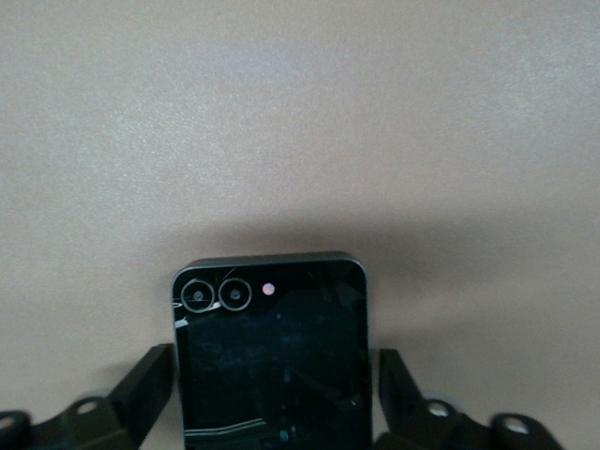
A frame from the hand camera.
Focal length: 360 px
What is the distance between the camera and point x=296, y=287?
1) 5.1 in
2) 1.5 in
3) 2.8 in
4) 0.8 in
1) 5.1 in
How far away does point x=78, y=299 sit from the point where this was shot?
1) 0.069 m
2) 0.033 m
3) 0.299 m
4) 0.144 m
4) 0.144 m
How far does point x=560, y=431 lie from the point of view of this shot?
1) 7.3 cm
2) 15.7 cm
2) 15.7 cm
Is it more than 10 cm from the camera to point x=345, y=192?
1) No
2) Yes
2) Yes
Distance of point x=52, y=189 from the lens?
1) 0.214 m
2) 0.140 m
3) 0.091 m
2) 0.140 m
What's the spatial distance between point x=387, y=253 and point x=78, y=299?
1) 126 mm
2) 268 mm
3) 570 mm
1) 126 mm
